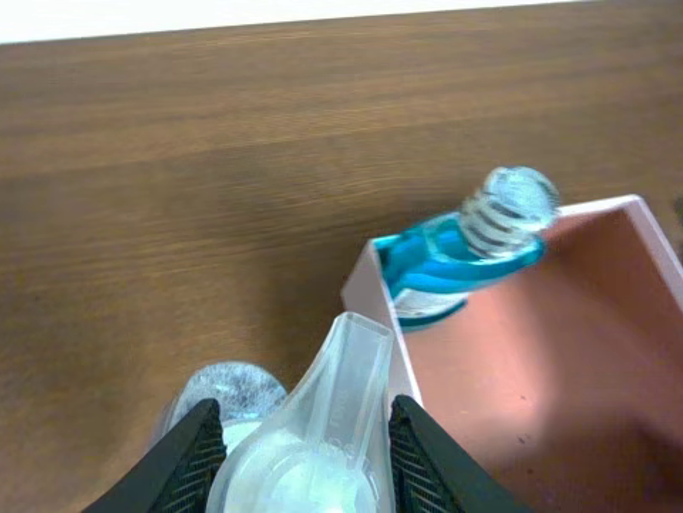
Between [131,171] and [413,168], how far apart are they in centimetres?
23.9

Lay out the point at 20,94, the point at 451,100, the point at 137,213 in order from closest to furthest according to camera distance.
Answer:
the point at 137,213, the point at 20,94, the point at 451,100

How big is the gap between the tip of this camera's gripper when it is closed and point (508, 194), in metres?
0.14

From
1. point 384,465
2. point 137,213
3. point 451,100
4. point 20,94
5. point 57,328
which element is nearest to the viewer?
point 384,465

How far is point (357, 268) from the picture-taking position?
0.30 meters

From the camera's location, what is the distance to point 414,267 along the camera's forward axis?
23.3 cm

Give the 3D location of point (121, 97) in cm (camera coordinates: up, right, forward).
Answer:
(14.0, -19.4, 39.4)

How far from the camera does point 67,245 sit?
332 mm

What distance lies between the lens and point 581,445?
0.34 m

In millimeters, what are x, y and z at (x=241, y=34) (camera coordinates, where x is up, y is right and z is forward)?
(217, -99, 446)

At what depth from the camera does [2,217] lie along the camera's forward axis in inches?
13.06

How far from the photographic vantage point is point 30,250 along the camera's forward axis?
0.33m

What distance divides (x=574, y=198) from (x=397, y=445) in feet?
1.34

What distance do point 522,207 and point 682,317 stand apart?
0.18 metres

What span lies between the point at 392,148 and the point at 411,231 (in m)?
0.20

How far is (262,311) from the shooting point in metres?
0.34

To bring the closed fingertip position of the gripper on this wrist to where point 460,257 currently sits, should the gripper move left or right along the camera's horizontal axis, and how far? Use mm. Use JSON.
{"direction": "right", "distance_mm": 64}

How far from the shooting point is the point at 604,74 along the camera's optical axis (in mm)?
506

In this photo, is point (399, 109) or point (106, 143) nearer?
point (106, 143)

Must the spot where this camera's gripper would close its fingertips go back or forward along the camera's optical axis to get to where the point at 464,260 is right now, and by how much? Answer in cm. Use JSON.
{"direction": "forward", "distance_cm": 13.1}

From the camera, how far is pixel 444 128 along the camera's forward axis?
44.0 cm

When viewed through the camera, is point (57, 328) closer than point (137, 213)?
Yes

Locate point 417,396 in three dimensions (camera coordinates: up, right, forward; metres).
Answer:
(-0.072, 0.038, 0.239)

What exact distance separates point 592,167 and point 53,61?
50.8cm

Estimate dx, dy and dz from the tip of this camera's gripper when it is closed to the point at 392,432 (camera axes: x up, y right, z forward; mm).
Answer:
(0, 17, -5)

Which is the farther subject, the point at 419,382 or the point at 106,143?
the point at 106,143

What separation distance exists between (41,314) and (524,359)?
0.35m
